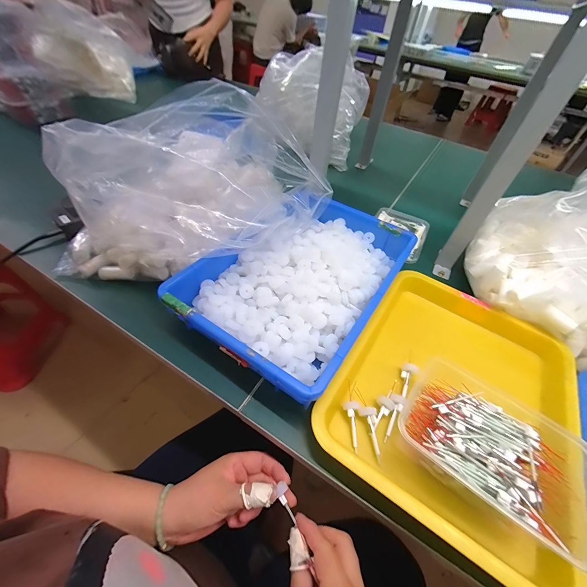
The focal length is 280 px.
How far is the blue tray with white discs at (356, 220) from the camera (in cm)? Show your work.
Endpoints: (358, 210), (249, 368)
Physical size ~ 31.0 cm
Size in pixels = sqrt((358 - 249)**2 + (368 - 210)**2) = 192 px
Distance = focal length * physical size / size in pixels = 280 * 31.0 / 192 = 45.2 cm
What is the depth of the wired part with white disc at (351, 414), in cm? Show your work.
Endpoints: (351, 386), (356, 453)
Physical size ~ 7.8 cm
Size in pixels = sqrt((356 - 351)**2 + (453 - 386)**2) = 67 px
Distance = focal length * physical size / size in pixels = 280 * 7.8 / 67 = 32.6 cm
